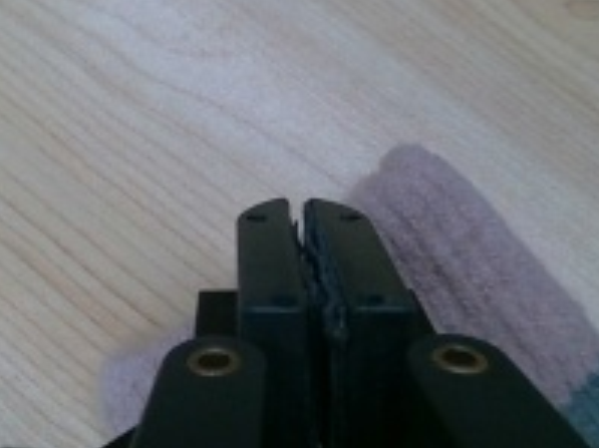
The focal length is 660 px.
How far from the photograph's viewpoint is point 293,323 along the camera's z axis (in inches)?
2.94

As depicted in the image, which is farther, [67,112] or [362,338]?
[67,112]

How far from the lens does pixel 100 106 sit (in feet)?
0.464

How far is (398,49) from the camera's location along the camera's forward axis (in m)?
0.152

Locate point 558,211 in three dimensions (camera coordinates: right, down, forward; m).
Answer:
(0.055, -0.003, 0.145)

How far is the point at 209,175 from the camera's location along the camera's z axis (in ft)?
0.459

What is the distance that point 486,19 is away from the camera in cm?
15.6

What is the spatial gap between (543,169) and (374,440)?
9.2 cm

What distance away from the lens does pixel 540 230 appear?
144mm

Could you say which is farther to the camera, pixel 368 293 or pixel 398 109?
pixel 398 109

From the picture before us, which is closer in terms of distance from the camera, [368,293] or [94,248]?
[368,293]

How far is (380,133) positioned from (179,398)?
96mm

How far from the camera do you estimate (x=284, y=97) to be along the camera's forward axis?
146mm

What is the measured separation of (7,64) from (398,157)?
0.296 feet

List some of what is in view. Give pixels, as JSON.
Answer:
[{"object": "pink cuff", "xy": [471, 242]}]

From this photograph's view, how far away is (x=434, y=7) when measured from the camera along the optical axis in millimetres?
156

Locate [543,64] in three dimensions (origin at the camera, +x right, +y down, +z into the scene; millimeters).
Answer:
(55, -37, 154)
